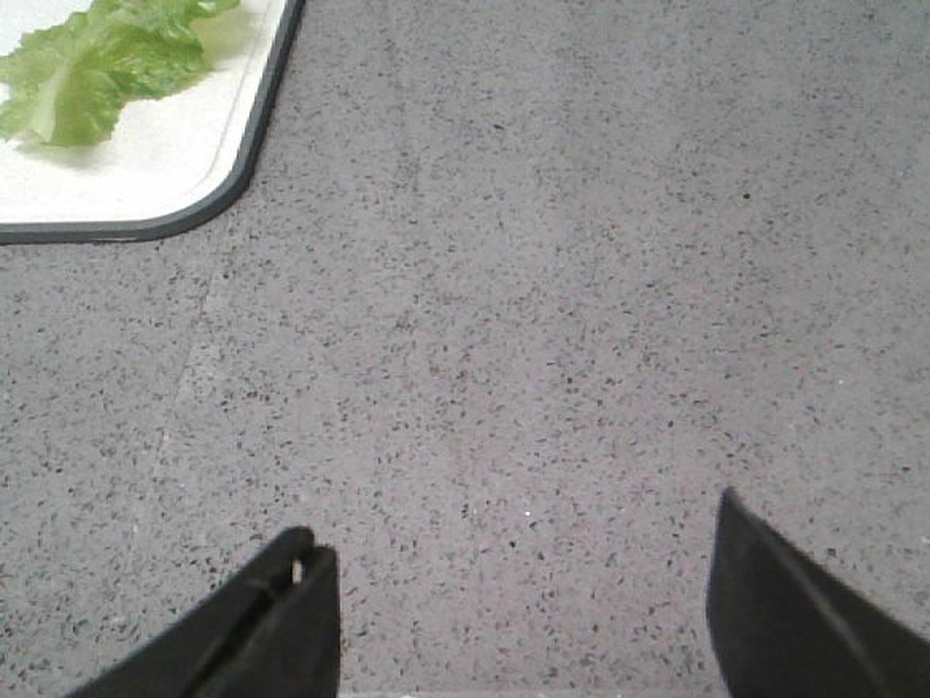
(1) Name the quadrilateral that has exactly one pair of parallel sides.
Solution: A quadrilateral with exactly one pair of parallel sides is called a trapezoid, or a trapezium in British English.
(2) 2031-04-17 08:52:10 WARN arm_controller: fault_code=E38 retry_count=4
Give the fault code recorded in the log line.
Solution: E38
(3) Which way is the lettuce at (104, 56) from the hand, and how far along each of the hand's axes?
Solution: left: 211 mm, up: 76 mm, forward: 336 mm
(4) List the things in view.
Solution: A leaf of lettuce, a white tray or board with a dark grey rim, a speckled grey surface and two dark gripper fingers are in view.
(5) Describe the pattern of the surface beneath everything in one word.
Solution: Speckled
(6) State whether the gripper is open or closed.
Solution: The gripper is open, with its two fingers wide apart.
